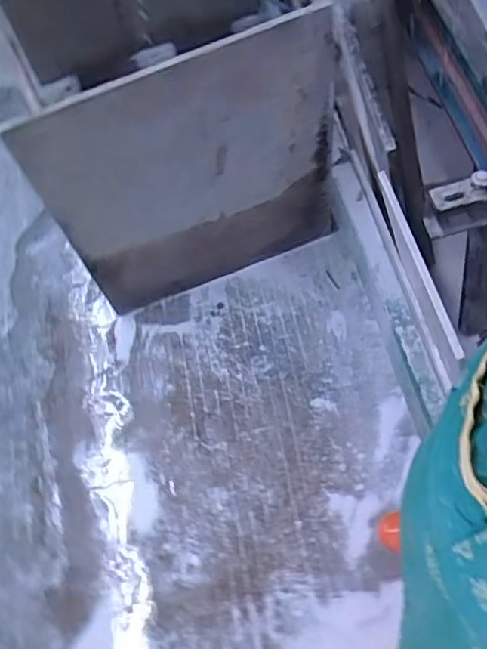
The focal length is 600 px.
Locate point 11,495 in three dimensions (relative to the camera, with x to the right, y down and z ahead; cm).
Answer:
(-48.4, 35.7, 125.0)

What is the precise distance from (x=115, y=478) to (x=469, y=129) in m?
0.98

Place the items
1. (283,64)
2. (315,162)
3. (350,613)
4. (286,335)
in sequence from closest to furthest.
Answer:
(283,64)
(350,613)
(315,162)
(286,335)

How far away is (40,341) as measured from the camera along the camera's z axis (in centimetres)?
140.0

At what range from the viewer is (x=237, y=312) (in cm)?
138.0

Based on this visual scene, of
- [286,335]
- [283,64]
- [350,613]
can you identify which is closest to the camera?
[283,64]

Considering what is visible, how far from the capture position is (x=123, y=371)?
1359 millimetres

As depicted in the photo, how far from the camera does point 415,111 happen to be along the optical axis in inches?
47.17

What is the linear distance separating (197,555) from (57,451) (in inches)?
15.02

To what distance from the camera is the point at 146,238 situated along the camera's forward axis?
1175 mm

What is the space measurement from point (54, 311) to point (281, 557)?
0.76 metres

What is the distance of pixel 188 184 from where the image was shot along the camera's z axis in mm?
1110

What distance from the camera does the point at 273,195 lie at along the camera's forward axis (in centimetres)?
122.9

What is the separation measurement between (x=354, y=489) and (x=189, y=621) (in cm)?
40.0

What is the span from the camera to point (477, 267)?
121.1 cm

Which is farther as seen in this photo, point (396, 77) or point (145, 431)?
point (145, 431)

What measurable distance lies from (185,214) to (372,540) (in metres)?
0.72

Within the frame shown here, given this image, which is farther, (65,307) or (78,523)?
(65,307)

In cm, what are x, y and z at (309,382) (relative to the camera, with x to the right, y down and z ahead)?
(14.6, 12.7, 129.9)

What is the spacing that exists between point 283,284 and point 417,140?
42.8 cm

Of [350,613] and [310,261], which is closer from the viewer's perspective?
[350,613]

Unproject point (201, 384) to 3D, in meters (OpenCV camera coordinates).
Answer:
(-0.093, 0.133, 1.314)

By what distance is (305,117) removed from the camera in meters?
1.10
